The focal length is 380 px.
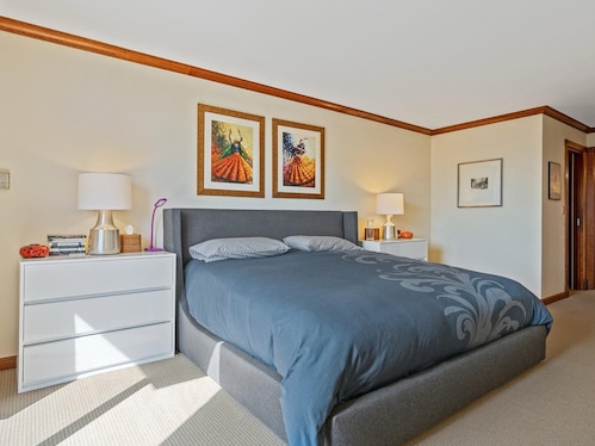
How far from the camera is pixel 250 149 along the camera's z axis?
3792 mm

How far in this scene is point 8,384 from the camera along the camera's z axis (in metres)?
2.50

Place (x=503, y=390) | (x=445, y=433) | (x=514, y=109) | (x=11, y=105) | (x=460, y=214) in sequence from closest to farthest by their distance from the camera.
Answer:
(x=445, y=433) → (x=503, y=390) → (x=11, y=105) → (x=514, y=109) → (x=460, y=214)

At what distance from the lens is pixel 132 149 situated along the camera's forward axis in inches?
125

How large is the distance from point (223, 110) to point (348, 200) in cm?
180

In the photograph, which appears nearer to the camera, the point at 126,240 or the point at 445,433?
the point at 445,433

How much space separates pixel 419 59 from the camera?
3.01m

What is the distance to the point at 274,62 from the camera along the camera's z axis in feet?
10.5

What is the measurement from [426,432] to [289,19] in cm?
253

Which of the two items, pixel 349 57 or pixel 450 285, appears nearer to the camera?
pixel 450 285

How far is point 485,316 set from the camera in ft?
6.77

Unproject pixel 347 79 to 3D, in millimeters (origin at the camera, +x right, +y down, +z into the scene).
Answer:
(476, -1349, 3552)

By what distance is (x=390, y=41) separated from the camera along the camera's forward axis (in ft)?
8.95

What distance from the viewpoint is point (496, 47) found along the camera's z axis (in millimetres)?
2729

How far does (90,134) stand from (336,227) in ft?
8.07

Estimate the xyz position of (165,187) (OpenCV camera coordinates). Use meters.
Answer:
(-1.11, -0.30, 3.33)

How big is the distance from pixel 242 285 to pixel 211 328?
0.46m

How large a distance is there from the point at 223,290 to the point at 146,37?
1917 mm

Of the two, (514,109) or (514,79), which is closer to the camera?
(514,79)

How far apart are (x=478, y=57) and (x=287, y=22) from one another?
1.56m

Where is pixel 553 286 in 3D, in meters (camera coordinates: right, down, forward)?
(3.16, 0.79, 4.46)

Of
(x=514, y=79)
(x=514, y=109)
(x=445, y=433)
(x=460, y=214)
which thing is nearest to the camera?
(x=445, y=433)

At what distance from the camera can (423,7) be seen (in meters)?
2.27
